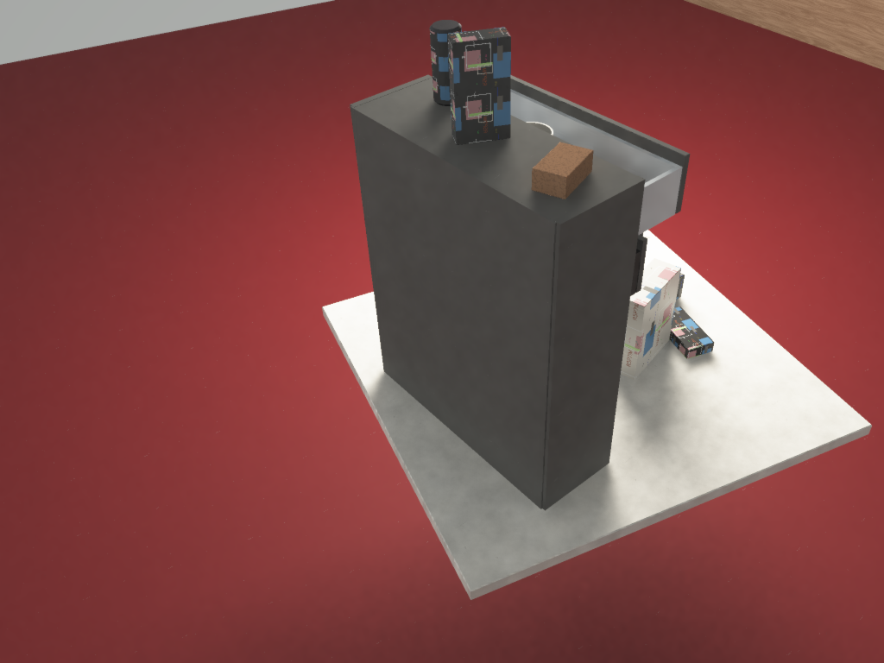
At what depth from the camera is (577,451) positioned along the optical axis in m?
1.543

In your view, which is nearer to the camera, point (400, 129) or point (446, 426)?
point (400, 129)

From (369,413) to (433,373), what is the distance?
1.145m

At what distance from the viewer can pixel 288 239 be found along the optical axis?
360.7cm

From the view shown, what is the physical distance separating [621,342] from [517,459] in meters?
0.305

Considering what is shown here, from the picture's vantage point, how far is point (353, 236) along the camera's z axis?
3.599 metres

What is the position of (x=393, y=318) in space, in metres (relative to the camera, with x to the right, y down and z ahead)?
(-0.101, -0.028, 1.723)

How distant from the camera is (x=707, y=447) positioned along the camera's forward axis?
1677mm

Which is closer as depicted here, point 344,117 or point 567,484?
point 567,484

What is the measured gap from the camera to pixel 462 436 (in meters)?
1.714

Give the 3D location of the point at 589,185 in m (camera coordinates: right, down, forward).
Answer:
(0.218, -0.216, 1.235)

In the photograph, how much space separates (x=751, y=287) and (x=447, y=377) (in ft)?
6.482

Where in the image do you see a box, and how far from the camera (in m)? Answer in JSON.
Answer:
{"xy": [689, 335], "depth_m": 1.890}

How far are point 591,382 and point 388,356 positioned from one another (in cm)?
53.9

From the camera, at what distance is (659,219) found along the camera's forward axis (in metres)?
1.367

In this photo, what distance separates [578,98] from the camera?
14.778ft

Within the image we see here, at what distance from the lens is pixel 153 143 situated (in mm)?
4342

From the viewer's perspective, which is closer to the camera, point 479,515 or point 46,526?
point 479,515
